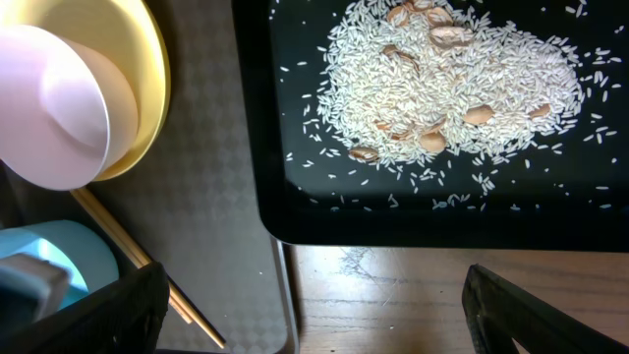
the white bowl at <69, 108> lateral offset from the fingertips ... left by 21 cm
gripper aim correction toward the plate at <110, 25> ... left by 16 cm, then up by 8 cm
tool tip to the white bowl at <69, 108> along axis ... 20 cm
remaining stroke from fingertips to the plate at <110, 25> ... 20 cm
